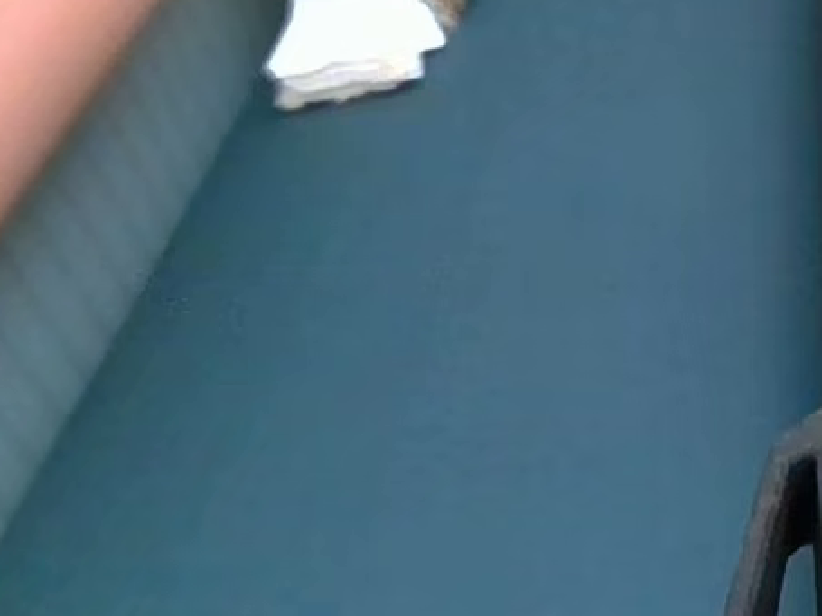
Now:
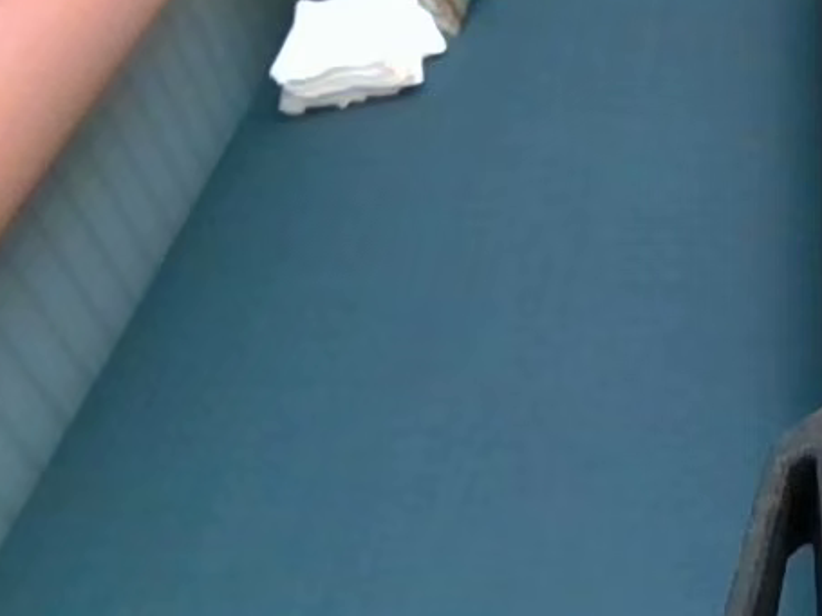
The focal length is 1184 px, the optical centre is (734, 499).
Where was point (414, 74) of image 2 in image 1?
[412, 69]
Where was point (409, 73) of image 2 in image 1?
[407, 68]
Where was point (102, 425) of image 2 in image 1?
[98, 422]
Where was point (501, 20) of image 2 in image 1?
[500, 14]
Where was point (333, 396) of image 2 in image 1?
[330, 393]
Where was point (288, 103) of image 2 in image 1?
[284, 99]
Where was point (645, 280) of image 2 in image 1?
[644, 277]
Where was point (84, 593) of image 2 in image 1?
[80, 591]
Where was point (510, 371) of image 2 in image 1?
[508, 368]
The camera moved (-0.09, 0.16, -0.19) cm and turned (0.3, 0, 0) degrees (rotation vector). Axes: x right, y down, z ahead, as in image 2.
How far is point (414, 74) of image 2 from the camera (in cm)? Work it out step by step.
In image 1: (412, 69)
Lens distortion: small
Corrected for the turn = (412, 69) rotated by (-0.3, 0, 0) degrees = (413, 76)
Disparity in y = 76 - 74 = 2 px, too small to triangulate
Depth ≈ 101.2 cm
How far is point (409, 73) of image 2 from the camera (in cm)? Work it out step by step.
In image 1: (407, 68)
Lens distortion: small
Corrected for the turn = (407, 68) rotated by (-0.3, 0, 0) degrees = (408, 75)
Disparity in y = 75 - 73 = 2 px, too small to triangulate
Depth ≈ 100.9 cm
